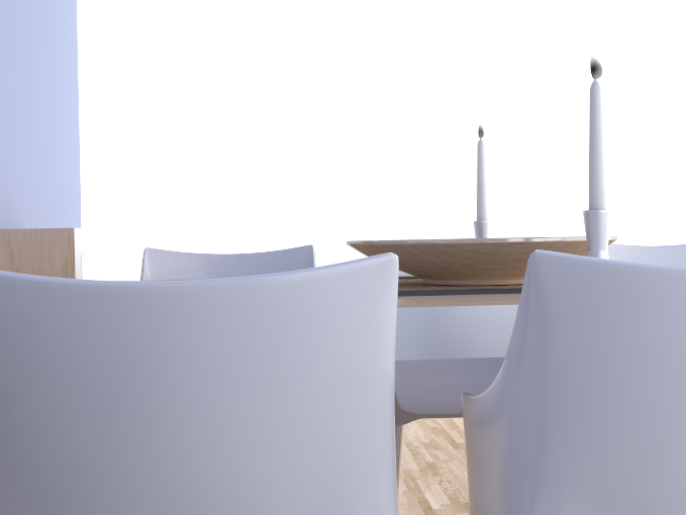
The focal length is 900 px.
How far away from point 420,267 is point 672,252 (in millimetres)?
1237

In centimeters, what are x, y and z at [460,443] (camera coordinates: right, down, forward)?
(46, 73, 348)

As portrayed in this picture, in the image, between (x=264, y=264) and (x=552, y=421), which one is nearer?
(x=552, y=421)

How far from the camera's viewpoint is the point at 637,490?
0.91 meters

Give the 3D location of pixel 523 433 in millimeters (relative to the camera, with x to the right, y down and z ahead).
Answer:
(194, 189, 954)

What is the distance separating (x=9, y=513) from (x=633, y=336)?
64 centimetres

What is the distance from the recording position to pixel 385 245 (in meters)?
1.49

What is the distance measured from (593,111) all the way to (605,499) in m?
0.58

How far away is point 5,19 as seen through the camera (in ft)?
9.97

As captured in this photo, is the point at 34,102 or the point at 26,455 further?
the point at 34,102

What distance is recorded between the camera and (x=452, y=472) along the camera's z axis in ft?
10.1

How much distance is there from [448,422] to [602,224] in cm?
273

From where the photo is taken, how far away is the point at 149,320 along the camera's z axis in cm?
82

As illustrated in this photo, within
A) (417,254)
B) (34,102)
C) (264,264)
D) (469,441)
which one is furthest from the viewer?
(34,102)

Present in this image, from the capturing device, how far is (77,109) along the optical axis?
4070mm

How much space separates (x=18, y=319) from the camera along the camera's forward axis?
84 centimetres

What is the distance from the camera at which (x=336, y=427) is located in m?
0.89

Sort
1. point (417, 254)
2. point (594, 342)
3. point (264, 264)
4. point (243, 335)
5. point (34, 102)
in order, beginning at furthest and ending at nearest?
point (34, 102), point (264, 264), point (417, 254), point (594, 342), point (243, 335)

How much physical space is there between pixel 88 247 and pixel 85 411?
4.36 feet

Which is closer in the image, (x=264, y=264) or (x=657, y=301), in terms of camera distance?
(x=657, y=301)

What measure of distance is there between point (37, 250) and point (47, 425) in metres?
1.19

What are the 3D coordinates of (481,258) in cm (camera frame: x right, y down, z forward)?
(23, 0, 145)

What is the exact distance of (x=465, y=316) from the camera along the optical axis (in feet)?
3.74
